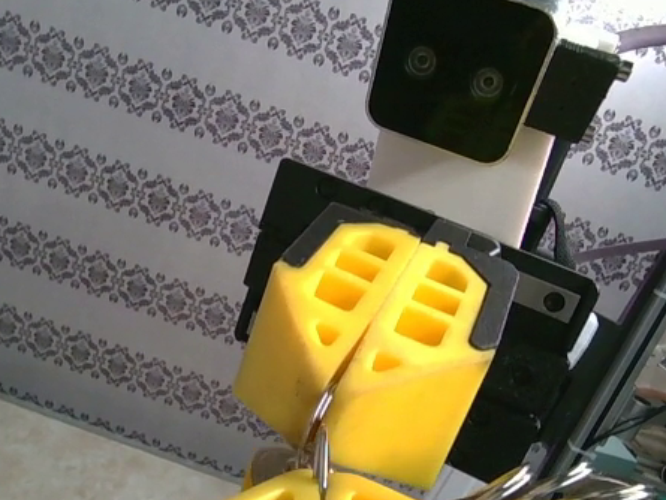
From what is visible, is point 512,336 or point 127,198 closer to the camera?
point 512,336

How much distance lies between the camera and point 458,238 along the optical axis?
157mm

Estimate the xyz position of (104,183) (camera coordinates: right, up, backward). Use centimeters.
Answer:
(-31.4, 9.1, -80.4)

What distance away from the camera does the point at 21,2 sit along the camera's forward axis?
75.0cm

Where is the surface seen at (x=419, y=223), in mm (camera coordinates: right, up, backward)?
(25, 7, -172)

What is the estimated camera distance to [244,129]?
77.0cm

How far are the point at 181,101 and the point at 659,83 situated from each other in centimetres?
58.6

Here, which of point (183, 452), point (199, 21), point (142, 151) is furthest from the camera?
point (183, 452)

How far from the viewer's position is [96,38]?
0.75m

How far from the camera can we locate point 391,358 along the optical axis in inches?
4.44

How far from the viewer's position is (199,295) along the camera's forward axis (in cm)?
83.6

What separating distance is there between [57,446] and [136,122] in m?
0.45

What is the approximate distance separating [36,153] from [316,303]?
2.632 ft

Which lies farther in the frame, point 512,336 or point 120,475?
point 120,475

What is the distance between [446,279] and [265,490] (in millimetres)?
79

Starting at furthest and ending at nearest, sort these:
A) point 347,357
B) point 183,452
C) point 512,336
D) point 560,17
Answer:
point 183,452 → point 512,336 → point 560,17 → point 347,357

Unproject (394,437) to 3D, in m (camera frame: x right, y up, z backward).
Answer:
(0.012, -0.036, -0.111)

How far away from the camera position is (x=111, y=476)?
2.476 feet

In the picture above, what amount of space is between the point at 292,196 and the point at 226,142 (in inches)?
24.41

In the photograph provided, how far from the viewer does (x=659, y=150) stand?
74.0cm

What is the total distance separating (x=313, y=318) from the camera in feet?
0.38

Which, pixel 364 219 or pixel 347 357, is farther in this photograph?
pixel 364 219

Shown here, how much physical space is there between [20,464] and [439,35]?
2.551ft
